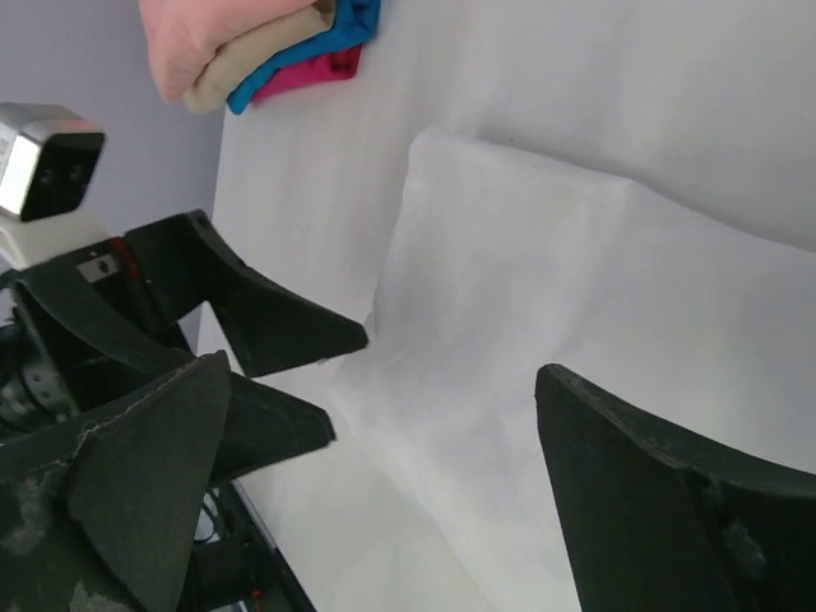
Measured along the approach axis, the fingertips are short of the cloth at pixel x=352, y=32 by 304mm.
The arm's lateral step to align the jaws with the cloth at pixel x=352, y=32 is 24mm to the left.
